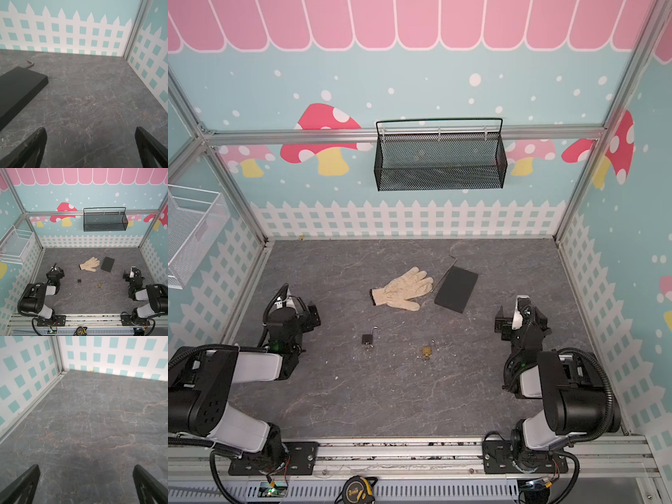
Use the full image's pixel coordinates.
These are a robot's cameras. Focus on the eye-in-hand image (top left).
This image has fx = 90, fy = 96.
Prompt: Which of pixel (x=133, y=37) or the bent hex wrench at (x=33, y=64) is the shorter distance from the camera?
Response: bent hex wrench at (x=33, y=64)

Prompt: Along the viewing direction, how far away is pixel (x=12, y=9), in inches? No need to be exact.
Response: 15

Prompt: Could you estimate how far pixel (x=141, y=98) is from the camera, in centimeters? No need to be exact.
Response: 27

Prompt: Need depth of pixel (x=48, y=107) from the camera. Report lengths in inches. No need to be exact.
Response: 9

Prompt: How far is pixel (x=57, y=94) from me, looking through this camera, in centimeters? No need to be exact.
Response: 26

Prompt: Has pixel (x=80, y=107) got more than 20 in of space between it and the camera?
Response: no

